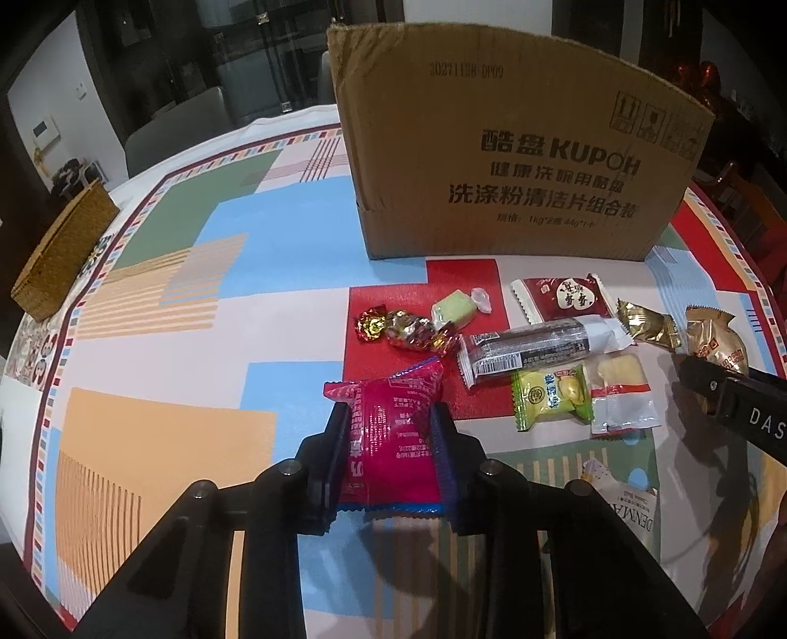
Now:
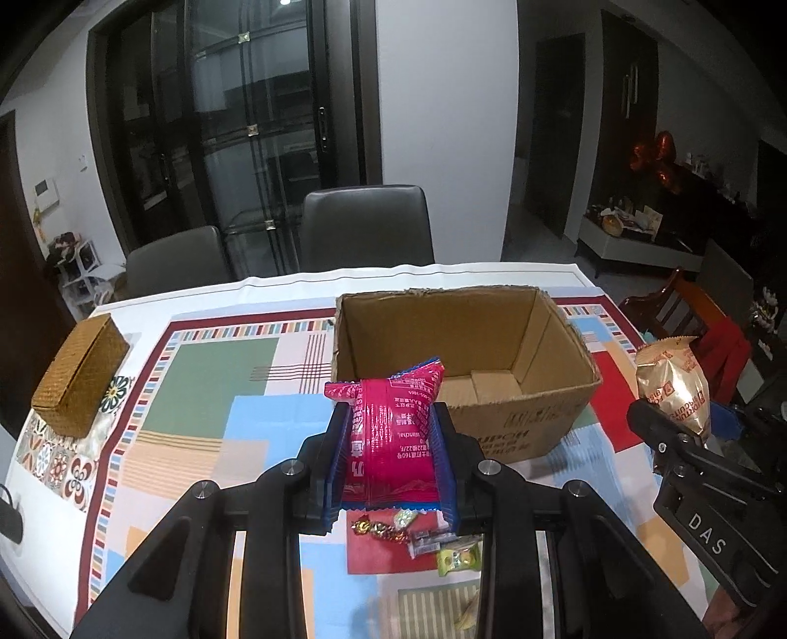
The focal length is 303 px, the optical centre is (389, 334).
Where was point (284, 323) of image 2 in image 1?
[291, 138]
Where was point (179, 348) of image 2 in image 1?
[168, 189]
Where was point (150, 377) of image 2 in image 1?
[132, 223]
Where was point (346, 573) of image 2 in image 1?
hidden
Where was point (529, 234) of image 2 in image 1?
hidden
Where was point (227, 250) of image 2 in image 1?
hidden
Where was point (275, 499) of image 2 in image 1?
on the gripper
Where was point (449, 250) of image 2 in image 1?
hidden
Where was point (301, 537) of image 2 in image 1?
[268, 353]
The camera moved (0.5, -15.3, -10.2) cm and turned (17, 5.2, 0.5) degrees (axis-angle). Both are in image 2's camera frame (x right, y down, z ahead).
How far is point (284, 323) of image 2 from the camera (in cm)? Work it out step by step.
In image 1: (291, 138)
Lens distortion: too large to triangulate
Depth: about 52.2 cm
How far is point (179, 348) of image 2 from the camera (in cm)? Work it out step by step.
In image 1: (168, 189)
Lens distortion: too large to triangulate
Depth: about 48.1 cm
